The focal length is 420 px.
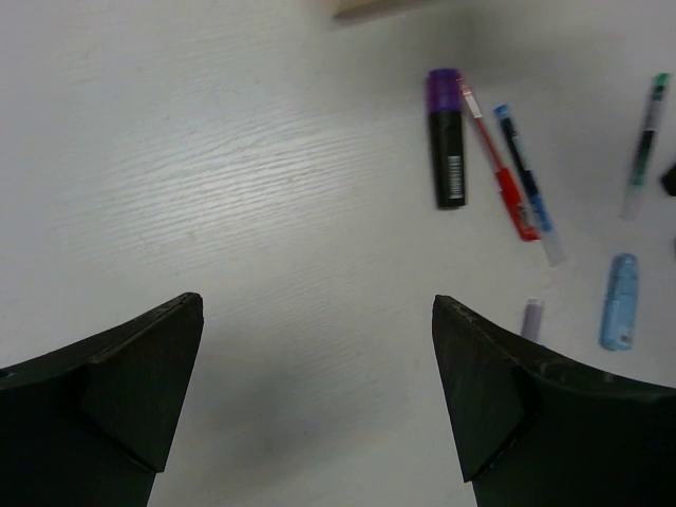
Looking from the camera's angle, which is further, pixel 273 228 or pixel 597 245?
pixel 597 245

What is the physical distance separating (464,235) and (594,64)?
205 millimetres

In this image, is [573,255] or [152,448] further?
[573,255]

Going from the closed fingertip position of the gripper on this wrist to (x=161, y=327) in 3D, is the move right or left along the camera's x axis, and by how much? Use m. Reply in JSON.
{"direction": "left", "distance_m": 0.042}

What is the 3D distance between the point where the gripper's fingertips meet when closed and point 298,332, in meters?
0.154

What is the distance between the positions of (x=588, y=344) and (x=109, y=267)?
38.9 cm

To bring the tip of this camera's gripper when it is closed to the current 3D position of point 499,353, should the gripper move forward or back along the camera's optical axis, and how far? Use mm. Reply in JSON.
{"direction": "back", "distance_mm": 60}

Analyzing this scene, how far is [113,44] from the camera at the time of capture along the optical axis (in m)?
0.270

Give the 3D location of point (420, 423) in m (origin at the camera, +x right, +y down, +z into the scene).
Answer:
(0.071, 0.128, 0.321)

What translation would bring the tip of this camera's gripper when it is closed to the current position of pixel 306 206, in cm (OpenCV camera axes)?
(-1.1, -5.4, 15.2)

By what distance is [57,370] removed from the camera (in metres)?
0.079

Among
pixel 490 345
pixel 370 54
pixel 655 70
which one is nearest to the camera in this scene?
pixel 490 345

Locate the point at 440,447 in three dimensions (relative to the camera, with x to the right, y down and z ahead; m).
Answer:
(0.087, 0.149, 0.324)

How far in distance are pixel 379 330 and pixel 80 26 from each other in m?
0.289

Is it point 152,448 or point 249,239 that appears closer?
point 152,448

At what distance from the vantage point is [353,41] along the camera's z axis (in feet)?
1.022

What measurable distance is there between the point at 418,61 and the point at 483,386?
295 millimetres

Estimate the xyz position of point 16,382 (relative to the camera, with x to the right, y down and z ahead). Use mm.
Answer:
(-54, 21, 70)

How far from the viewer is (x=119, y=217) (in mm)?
270

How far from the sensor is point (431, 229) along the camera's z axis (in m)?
0.325

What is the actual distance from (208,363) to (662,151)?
1.458ft

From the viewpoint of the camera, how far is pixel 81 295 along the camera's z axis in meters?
0.263

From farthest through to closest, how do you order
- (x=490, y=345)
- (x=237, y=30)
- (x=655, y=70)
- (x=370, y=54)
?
1. (x=655, y=70)
2. (x=370, y=54)
3. (x=237, y=30)
4. (x=490, y=345)

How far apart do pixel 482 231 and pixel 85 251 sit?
0.291m

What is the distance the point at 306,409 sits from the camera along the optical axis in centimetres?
29.9

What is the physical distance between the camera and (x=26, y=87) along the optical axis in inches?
10.14

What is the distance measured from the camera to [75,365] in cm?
8.2
